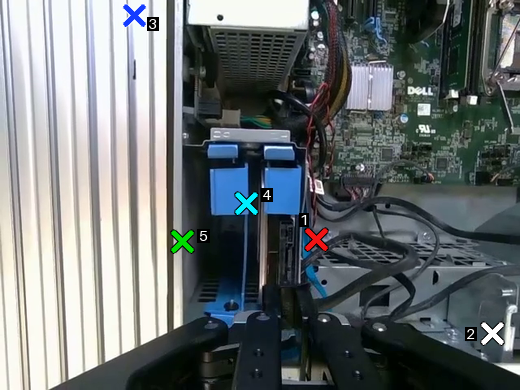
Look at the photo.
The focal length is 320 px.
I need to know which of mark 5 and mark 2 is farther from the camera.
mark 2
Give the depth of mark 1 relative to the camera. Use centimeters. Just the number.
32.7
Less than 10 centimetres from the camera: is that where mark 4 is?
No.
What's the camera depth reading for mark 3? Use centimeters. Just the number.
31.5
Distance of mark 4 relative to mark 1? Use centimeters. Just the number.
16.3
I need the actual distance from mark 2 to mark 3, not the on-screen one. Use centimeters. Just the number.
39.8
